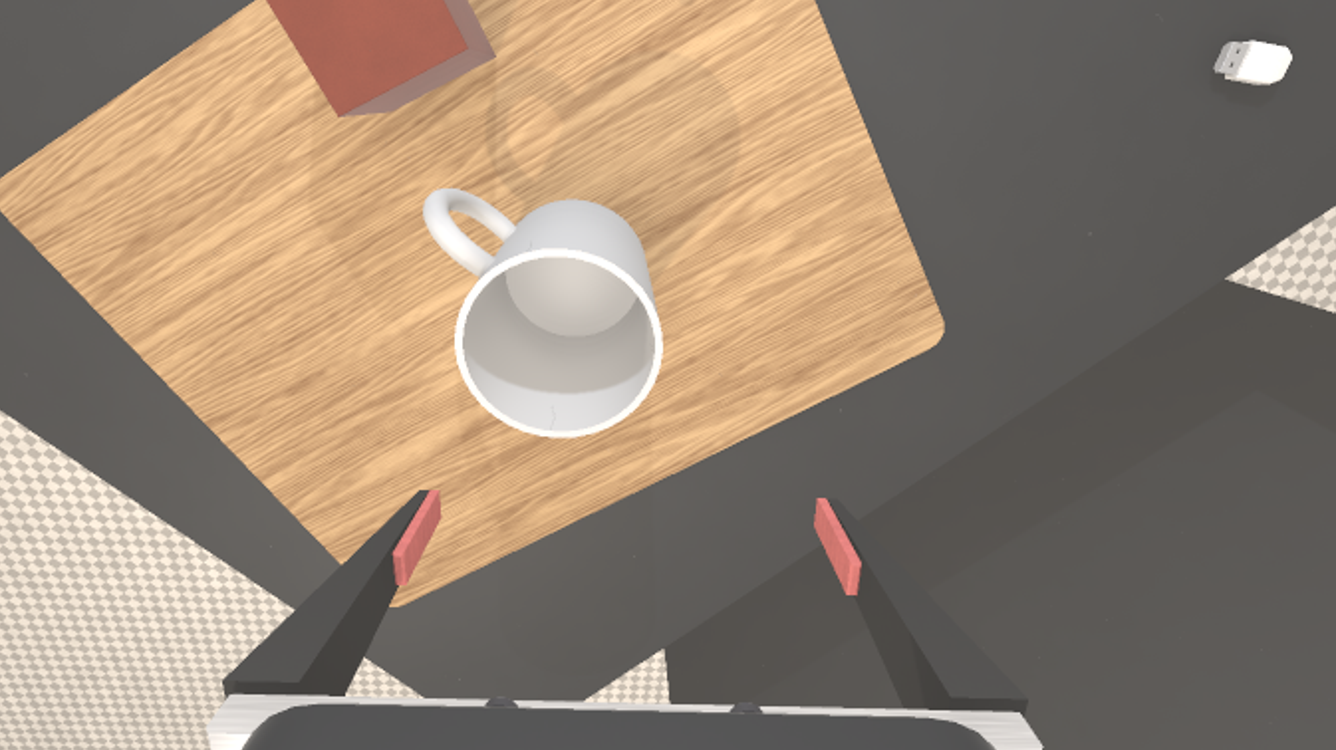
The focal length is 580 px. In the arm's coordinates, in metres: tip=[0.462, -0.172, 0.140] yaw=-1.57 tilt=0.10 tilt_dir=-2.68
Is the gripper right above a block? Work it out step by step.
Block: at (372, 4)
Going straight down, the gripper lands at: (617, 279)
Offset right in the image ≈ -0.093 m
Offset up in the image ≈ 0.125 m
Image right, in the arm's axes = (cos(yaw), sin(yaw)) = (cos(-1.57), sin(-1.57)) = (0.001, -1.000)
Image up, in the arm's axes = (-sin(yaw), cos(yaw)) = (1.000, 0.001)
Move = offset right × image right + offset up × image up = -0.093 × (0.001, -1.000) + 0.125 × (1.000, 0.001) = (0.125, 0.093) m
Target = tip + move = (0.462, -0.172) + (0.125, 0.093) = (0.587, -0.079) m
Distance to move = √(0.125² + 0.093²) = 0.156 m
Lined up (within 0.02 m)? 0.156 ≥ 0.02, so no
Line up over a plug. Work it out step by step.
Plug: at (1253, 62)
Going straight down, the gripper lands at: (617, 279)
Offset right in the image ≈ 0.313 m
Offset up in the image ≈ 0.114 m
Image right, in the arm's axes = (cos(yaw), sin(yaw)) = (cos(-1.57), sin(-1.57)) = (0.001, -1.000)
Image up, in the arm's axes = (-sin(yaw), cos(yaw)) = (1.000, 0.001)
Move = offset right × image right + offset up × image up = 0.313 × (0.001, -1.000) + 0.114 × (1.000, 0.001) = (0.114, -0.313) m
Target = tip + move = (0.462, -0.172) + (0.114, -0.313) = (0.576, -0.485) m
Distance to move = √(0.114² + (-0.313)²) = 0.333 m
Already lined up (within 0.02 m)? 0.333 ≥ 0.02, so no
